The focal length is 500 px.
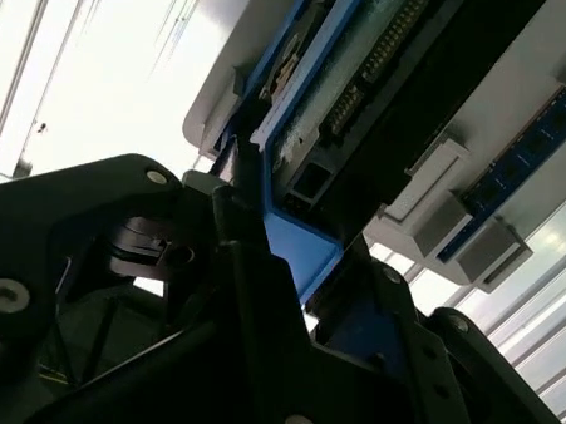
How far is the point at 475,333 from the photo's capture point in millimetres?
118

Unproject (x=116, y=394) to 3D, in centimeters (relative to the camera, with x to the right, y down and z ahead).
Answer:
(-2.2, 2.4, 6.4)

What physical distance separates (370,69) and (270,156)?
0.131ft

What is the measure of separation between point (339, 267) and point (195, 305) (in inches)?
1.95

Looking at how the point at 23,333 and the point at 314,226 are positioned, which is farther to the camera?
the point at 314,226

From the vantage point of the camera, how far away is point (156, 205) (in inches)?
4.04

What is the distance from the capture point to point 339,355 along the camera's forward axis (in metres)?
0.091

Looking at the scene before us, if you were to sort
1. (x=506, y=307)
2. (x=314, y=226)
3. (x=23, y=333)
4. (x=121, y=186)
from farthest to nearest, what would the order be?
(x=506, y=307) > (x=314, y=226) > (x=121, y=186) > (x=23, y=333)

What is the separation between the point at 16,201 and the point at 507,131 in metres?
0.255

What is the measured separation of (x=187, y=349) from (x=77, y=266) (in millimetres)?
34

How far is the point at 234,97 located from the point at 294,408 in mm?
193

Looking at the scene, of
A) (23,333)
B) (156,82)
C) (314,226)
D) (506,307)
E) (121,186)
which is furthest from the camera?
(506,307)

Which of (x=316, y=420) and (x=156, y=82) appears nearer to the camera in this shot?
(x=316, y=420)

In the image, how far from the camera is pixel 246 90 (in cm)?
23.2

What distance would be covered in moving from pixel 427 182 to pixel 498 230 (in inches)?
2.28

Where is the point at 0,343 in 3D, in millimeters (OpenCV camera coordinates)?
(-34, 16, 58)

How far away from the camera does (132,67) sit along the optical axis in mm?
250

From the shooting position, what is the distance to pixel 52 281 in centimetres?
7.0

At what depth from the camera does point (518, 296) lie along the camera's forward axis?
1.123 feet

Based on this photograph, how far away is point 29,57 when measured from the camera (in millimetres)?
244

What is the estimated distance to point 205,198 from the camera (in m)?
0.115

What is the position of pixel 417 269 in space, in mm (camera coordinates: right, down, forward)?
(86, 37, 326)

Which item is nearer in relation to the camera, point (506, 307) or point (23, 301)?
point (23, 301)
